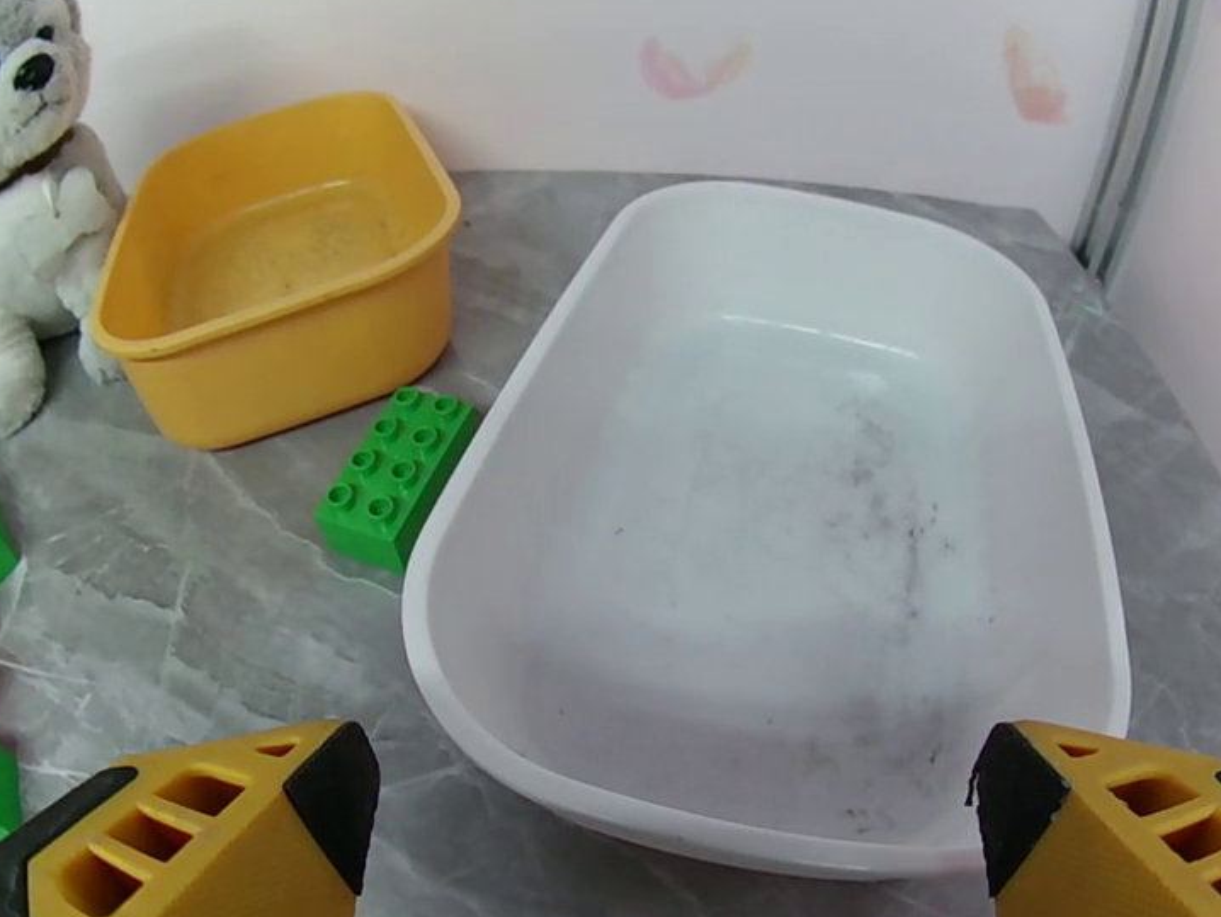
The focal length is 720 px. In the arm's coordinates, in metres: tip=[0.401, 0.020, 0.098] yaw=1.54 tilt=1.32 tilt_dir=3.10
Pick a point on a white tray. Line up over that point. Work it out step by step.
White tray: pixel (483, 492)
Where the gripper would land: (672, 824)
Offset right in the image ≈ -0.044 m
Offset up in the image ≈ 0.078 m
Image right, in the arm's axes = (cos(yaw), sin(yaw)) = (cos(1.54), sin(1.54)) = (0.031, 1.000)
Image up, in the arm's axes = (-sin(yaw), cos(yaw)) = (-1.000, 0.031)
Move = offset right · image right + offset up · image up = -0.044 · (0.031, 1.000) + 0.078 · (-1.000, 0.031) = (-0.079, -0.042) m
New position = tip + move = (0.401, 0.020) + (-0.079, -0.042) = (0.322, -0.022) m
Length of the move = √((-0.079)² + (-0.042)²) = 0.089 m
Lined up before moving (within 0.02 m)? 0.089 ≥ 0.02, so no
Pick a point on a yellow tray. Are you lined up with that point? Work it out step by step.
Yellow tray: pixel (278, 354)
Where the gripper would land: (672, 824)
Offset right in the image ≈ -0.138 m
Offset up in the image ≈ 0.147 m
Image right, in the arm's axes = (cos(yaw), sin(yaw)) = (cos(1.54), sin(1.54)) = (0.031, 1.000)
Image up, in the arm's axes = (-sin(yaw), cos(yaw)) = (-1.000, 0.031)
Move = offset right · image right + offset up · image up = -0.138 · (0.031, 1.000) + 0.147 · (-1.000, 0.031) = (-0.151, -0.133) m
New position = tip + move = (0.401, 0.020) + (-0.151, -0.133) = (0.250, -0.113) m
Length of the move = √((-0.151)² + (-0.133)²) = 0.201 m
Lined up (within 0.02 m)? 0.201 ≥ 0.02, so no
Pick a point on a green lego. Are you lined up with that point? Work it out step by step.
Green lego: pixel (397, 473)
Where the gripper would land: (672, 824)
Offset right in the image ≈ -0.087 m
Offset up in the image ≈ 0.118 m
Image right, in the arm's axes = (cos(yaw), sin(yaw)) = (cos(1.54), sin(1.54)) = (0.031, 1.000)
Image up, in the arm's axes = (-sin(yaw), cos(yaw)) = (-1.000, 0.031)
Move = offset right · image right + offset up · image up = -0.087 · (0.031, 1.000) + 0.118 · (-1.000, 0.031) = (-0.121, -0.083) m
New position = tip + move = (0.401, 0.020) + (-0.121, -0.083) = (0.280, -0.063) m
Length of the move = √((-0.121)² + (-0.083)²) = 0.147 m
Lined up (within 0.02 m)? 0.147 ≥ 0.02, so no
